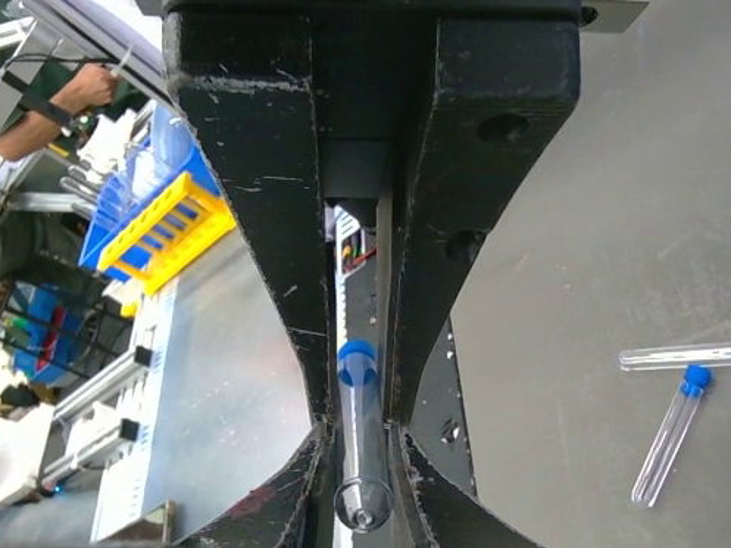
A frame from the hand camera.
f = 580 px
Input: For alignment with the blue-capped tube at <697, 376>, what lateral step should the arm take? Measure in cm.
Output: From here, 18.7 cm to the right.
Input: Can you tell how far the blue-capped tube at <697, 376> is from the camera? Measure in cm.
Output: About 32.9 cm from the camera.
